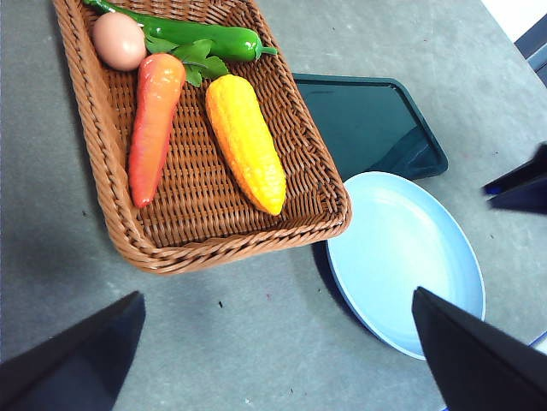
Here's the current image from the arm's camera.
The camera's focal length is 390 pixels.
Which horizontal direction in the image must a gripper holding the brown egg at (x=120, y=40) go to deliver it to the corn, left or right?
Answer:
right
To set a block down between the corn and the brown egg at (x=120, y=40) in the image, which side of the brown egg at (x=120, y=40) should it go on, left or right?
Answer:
right
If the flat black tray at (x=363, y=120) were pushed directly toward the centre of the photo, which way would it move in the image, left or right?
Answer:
left
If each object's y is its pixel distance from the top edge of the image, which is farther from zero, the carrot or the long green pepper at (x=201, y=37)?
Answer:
the carrot
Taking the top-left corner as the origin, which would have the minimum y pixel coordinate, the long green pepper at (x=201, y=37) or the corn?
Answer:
the long green pepper
